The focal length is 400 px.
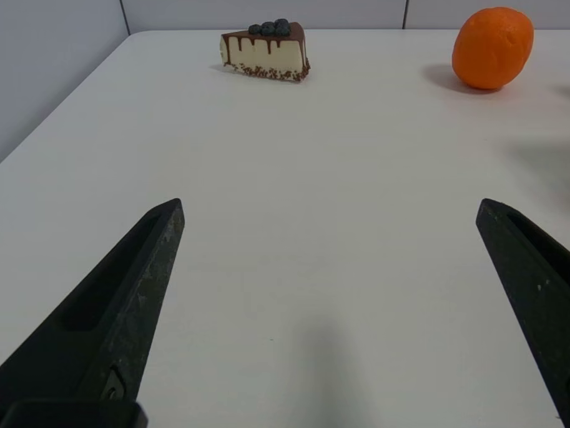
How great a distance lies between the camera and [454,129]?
0.35 meters

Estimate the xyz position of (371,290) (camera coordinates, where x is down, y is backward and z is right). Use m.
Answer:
(0.042, -0.219, 0.047)

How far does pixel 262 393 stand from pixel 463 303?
4.50 inches

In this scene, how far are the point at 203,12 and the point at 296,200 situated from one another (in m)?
0.43

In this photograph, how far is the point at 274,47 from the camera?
427mm

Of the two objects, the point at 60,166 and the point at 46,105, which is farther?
the point at 46,105

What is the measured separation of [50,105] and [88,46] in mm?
113

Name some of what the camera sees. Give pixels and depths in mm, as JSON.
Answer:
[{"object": "cake slice", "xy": [266, 50], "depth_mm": 433}]

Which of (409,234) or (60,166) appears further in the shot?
(60,166)

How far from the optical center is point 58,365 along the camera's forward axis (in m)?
0.07

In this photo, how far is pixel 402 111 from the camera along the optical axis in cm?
37.9

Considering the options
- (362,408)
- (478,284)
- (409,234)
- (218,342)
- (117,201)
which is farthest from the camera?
(117,201)

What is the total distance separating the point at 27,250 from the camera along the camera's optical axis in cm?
25.2

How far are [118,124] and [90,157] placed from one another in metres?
0.06

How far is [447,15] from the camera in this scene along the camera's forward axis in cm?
56.6

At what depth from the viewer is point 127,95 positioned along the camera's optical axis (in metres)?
0.42

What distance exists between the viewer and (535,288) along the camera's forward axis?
0.300 ft

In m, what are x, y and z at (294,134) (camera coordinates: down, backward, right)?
(-0.069, -0.350, 0.009)
